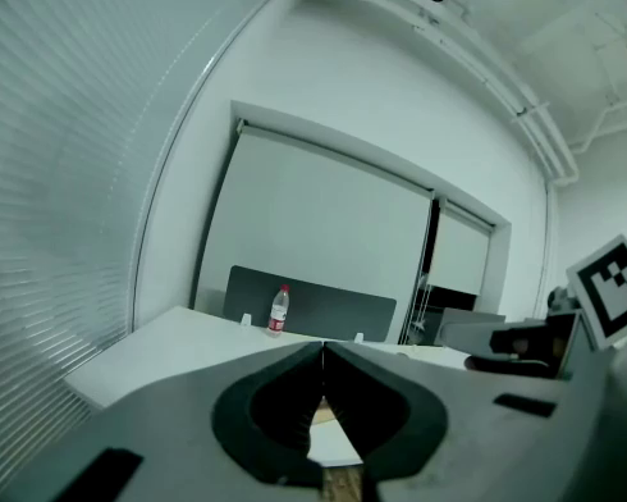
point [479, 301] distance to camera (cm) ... 133
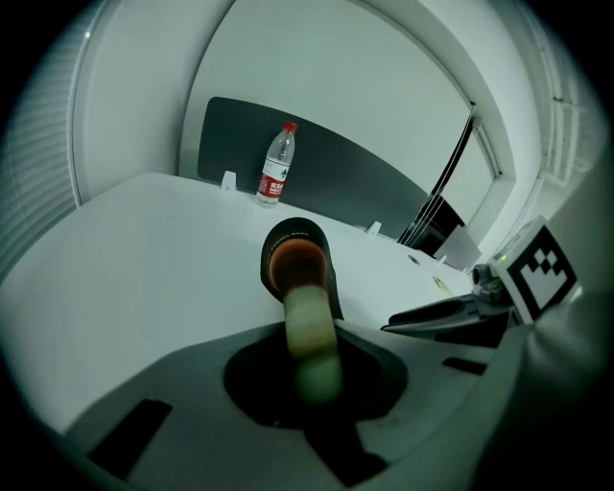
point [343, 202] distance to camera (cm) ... 46
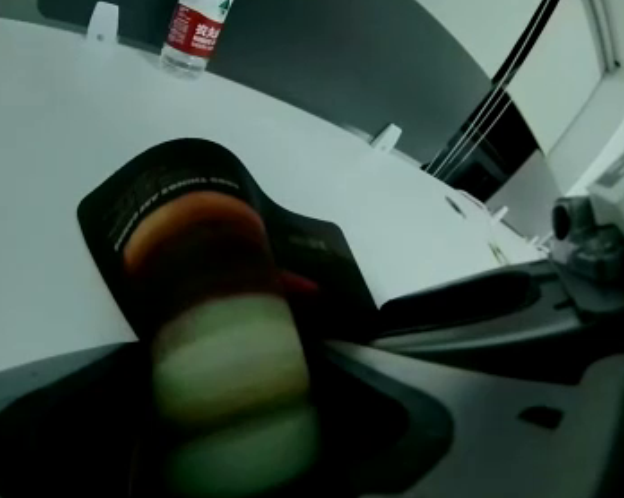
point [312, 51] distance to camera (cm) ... 35
